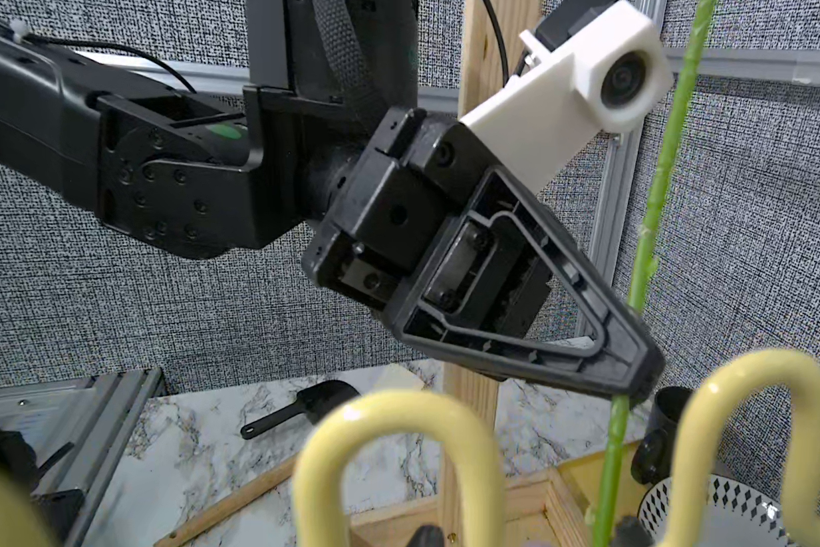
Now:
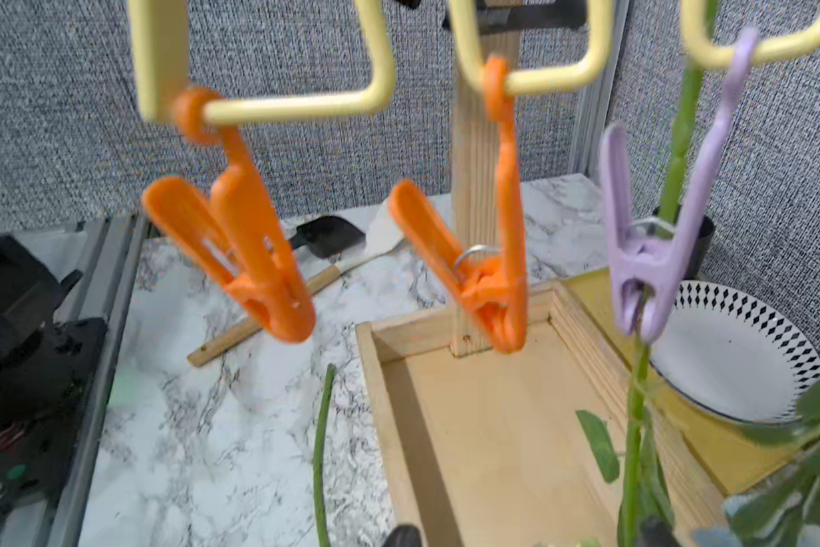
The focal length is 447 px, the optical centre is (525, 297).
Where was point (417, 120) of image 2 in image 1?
hidden
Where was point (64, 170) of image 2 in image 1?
[91, 328]
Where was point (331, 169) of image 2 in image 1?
[343, 328]
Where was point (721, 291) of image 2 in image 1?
[732, 486]
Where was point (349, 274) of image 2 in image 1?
hidden
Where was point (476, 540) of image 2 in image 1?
out of view
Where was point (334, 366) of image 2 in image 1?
out of view
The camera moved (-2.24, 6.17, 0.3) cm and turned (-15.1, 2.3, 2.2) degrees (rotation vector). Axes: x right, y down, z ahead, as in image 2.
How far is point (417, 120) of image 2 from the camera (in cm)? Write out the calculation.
Same point in image 1: hidden, so can't triangulate
Estimated depth ≈ 74.3 cm
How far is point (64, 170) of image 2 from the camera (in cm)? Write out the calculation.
Same point in image 1: (91, 328)
Lens distortion: small, but non-square pixels can throw off triangulation
Estimated depth ≈ 58.7 cm
